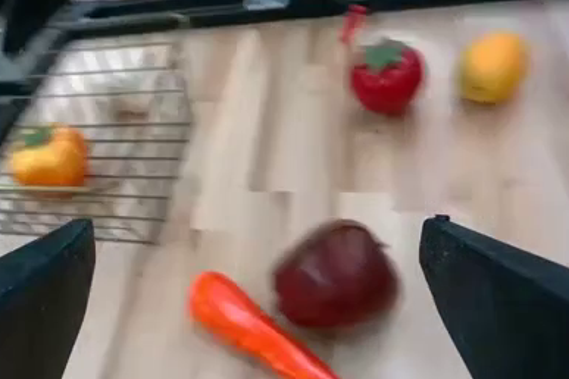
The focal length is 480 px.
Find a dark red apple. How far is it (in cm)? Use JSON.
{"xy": [335, 278], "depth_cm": 30.7}
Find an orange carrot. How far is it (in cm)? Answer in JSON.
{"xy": [224, 310], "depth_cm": 34.1}
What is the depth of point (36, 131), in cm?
48.5
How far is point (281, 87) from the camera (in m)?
0.540
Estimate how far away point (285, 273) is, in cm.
32.9
